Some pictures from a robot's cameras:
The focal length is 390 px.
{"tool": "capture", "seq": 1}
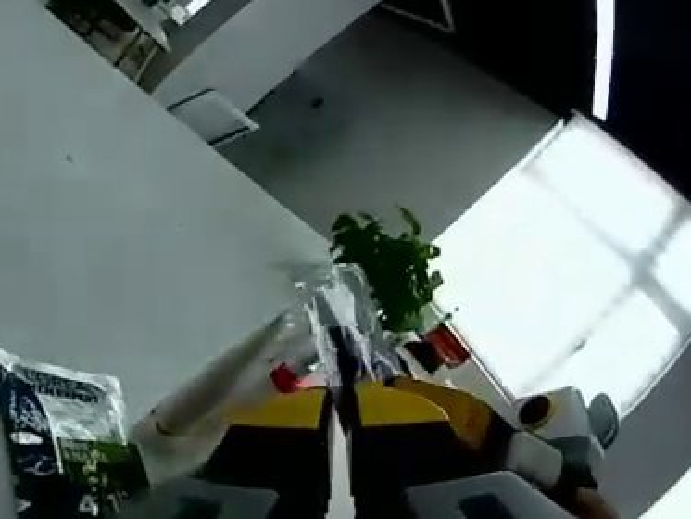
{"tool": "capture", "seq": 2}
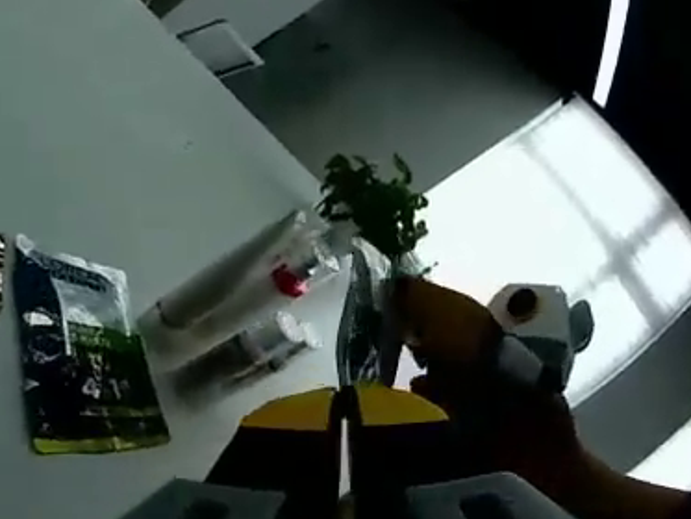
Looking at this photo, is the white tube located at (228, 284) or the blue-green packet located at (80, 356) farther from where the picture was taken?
white tube
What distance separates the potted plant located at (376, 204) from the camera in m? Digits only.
1.076
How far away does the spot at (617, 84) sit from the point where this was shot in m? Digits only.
2.126
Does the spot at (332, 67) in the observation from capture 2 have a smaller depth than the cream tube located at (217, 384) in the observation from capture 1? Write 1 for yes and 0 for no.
0
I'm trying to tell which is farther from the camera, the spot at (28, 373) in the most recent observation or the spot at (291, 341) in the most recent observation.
spot at (291, 341) in the most recent observation
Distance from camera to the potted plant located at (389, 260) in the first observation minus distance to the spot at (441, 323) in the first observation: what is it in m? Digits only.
-0.679
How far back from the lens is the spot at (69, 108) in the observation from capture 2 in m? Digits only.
0.347
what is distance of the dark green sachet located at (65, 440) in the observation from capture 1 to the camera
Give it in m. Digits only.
0.203
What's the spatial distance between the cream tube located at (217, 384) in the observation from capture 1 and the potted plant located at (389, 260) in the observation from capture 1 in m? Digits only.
0.829
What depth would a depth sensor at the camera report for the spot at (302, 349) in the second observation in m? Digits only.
0.321
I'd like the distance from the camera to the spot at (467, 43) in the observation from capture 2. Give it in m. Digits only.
2.851
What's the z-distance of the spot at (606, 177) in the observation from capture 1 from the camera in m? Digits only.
2.303
